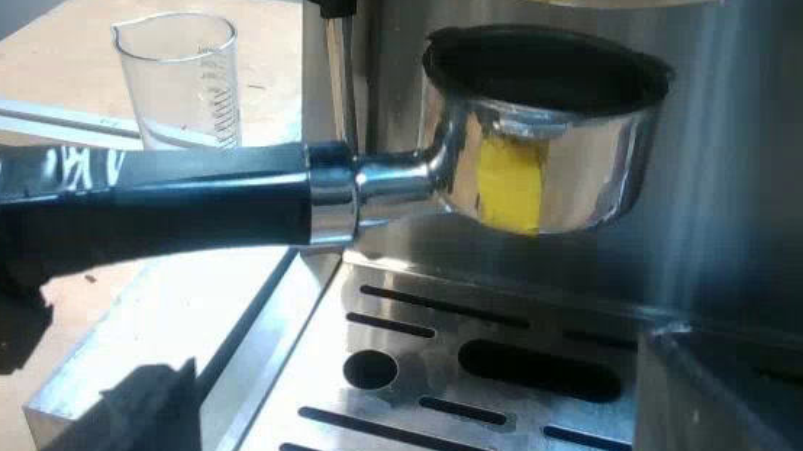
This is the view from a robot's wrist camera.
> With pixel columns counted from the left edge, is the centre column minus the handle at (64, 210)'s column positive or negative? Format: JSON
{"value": "positive"}
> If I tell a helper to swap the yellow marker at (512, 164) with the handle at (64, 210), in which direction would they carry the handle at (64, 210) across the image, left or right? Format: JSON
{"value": "right"}
